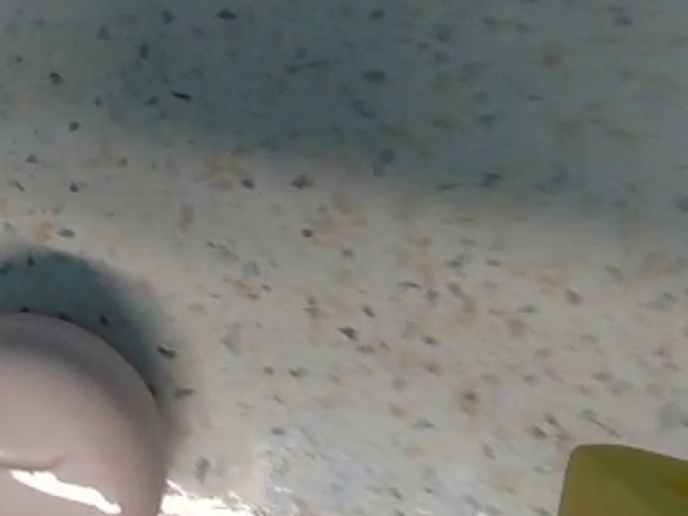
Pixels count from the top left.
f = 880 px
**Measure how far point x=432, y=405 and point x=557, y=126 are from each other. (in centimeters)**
5.1

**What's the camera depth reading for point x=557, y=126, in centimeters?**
14.3

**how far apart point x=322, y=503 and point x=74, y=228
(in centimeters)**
6.4

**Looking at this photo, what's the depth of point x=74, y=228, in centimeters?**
14.4

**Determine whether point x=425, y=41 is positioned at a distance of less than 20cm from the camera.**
Yes

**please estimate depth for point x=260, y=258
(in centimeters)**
14.6

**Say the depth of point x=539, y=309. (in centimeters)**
15.0

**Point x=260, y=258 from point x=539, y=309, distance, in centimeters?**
4.7

